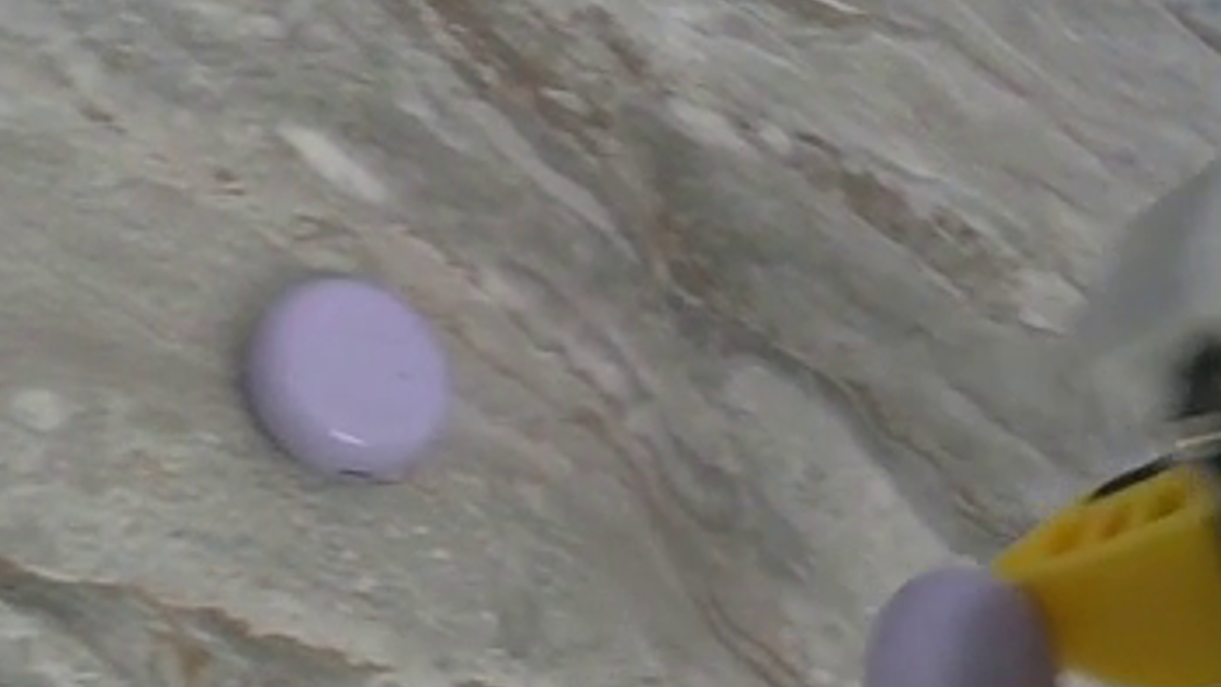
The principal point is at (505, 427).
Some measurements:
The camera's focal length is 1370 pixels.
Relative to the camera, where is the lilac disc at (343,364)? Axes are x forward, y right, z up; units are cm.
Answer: [31.9, -3.8, 1.5]
